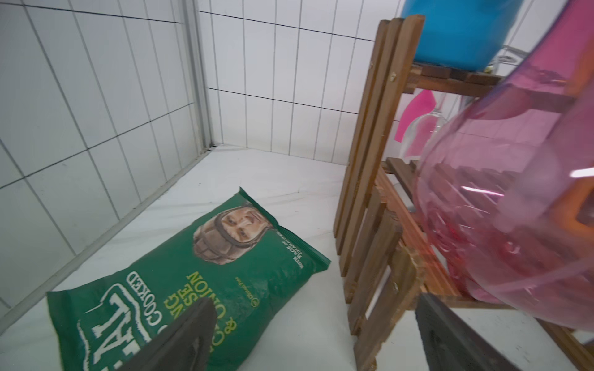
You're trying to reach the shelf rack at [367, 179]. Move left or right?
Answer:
right
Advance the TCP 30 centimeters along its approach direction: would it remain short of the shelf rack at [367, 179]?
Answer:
no
